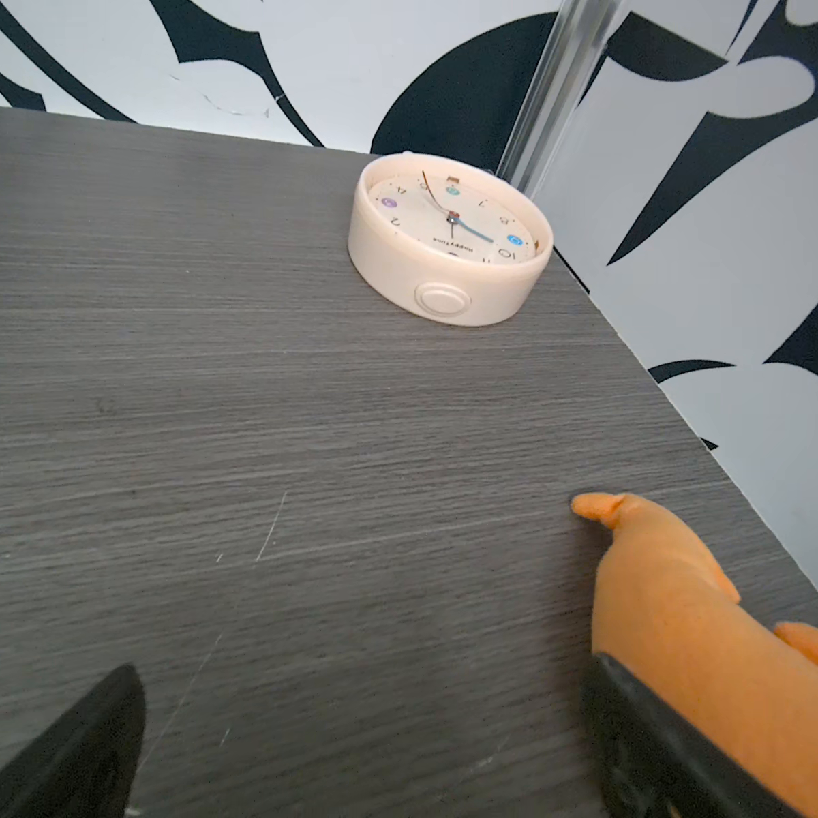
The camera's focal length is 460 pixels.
How far must the end effector move forward until its tips are level with the round cream clock @ (449, 240)? In cm, please. 22cm
What's the straight-line gap from fingertip to the orange toy @ (795, 700)? In cm, please. 10cm
In the wrist camera image, does the gripper need to move up or down to point straight at the round cream clock @ (449, 240)? up
How far should you strafe to line up with the round cream clock @ (449, 240)? In cm, please. 4cm to the right
